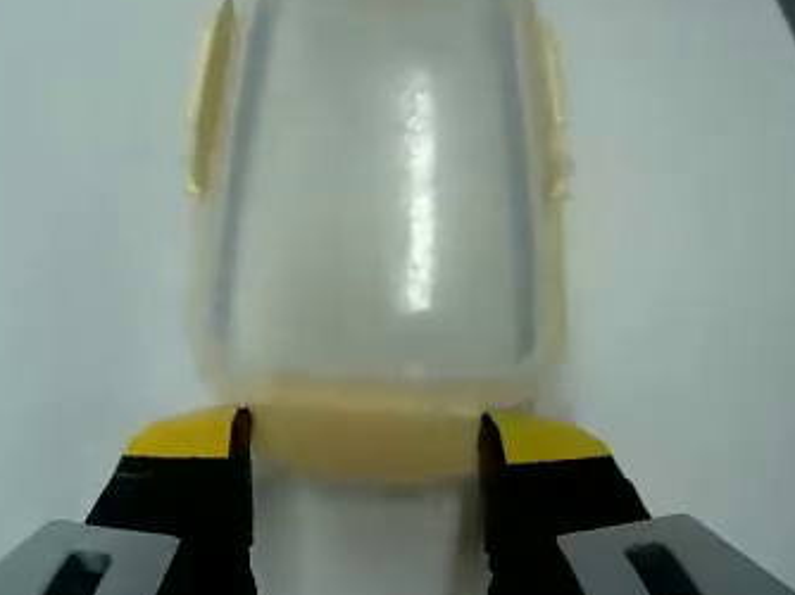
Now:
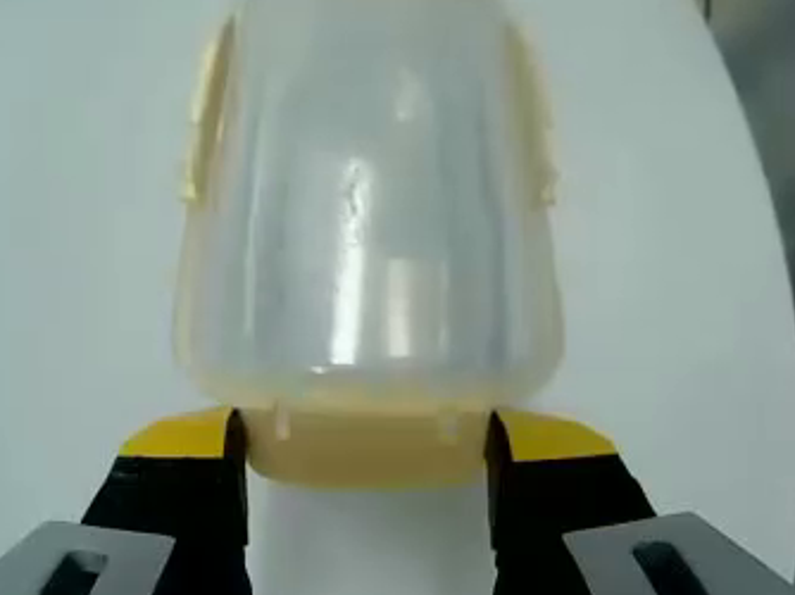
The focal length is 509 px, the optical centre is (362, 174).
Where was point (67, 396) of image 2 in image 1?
out of view
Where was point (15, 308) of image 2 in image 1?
out of view
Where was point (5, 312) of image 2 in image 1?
out of view
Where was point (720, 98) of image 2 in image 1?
out of view
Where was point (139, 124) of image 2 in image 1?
out of view
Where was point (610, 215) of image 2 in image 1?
out of view
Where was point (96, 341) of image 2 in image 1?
out of view
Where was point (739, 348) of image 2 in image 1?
out of view
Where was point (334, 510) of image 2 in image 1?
out of view
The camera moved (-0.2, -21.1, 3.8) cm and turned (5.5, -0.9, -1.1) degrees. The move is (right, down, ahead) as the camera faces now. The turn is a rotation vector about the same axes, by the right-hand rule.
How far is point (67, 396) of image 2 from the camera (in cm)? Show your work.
Same point in image 1: out of view, so can't triangulate
Depth by eye ≈ 21.1 cm
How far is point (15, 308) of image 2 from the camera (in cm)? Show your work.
Same point in image 1: out of view, so can't triangulate
Depth by eye ≈ 23.5 cm
